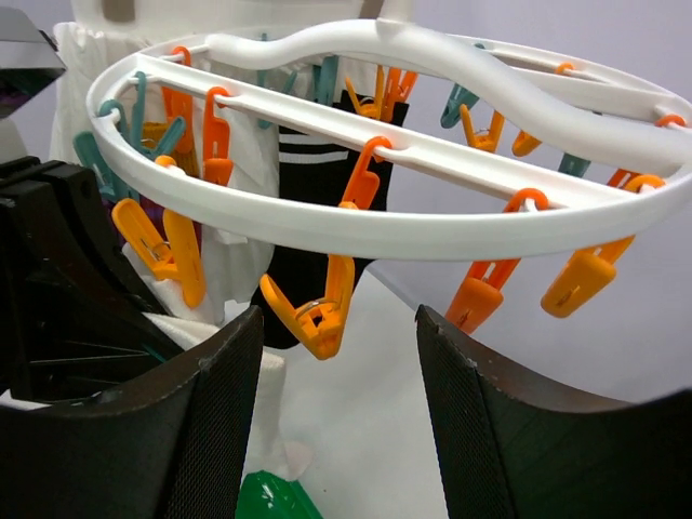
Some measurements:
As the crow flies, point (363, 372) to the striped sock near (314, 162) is 0.396m.
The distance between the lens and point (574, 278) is 0.174m.
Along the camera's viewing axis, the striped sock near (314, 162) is 0.413m out.
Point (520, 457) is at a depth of 0.065m.
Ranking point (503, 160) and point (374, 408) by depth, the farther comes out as point (374, 408).
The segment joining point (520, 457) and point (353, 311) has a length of 0.725m.
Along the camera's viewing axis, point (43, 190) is 0.157m out.
